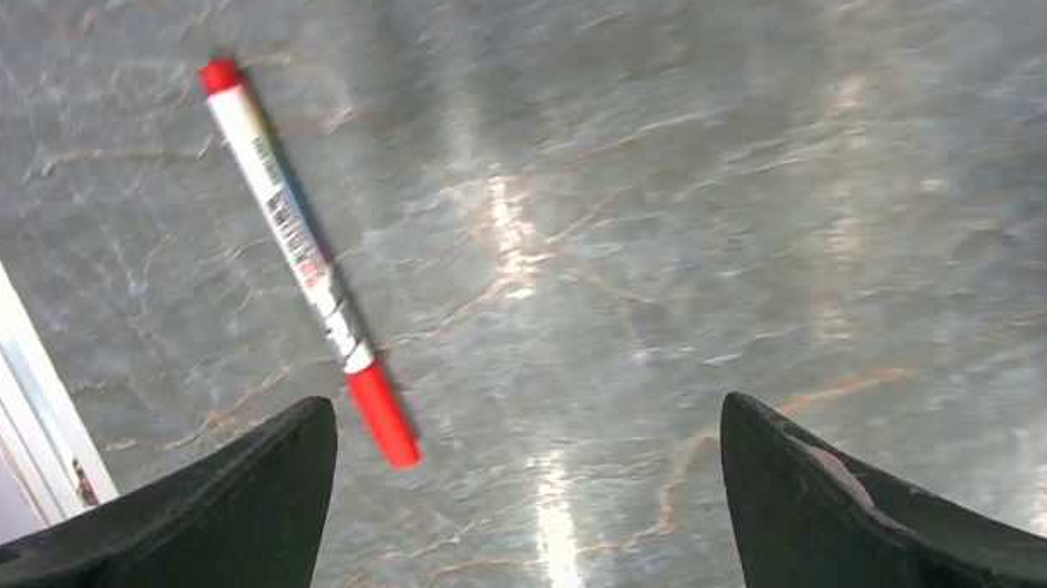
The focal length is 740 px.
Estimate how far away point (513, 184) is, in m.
0.22
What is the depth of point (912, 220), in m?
0.22
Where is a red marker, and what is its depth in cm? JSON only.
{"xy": [302, 254], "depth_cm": 22.0}
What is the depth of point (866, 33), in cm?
19.5
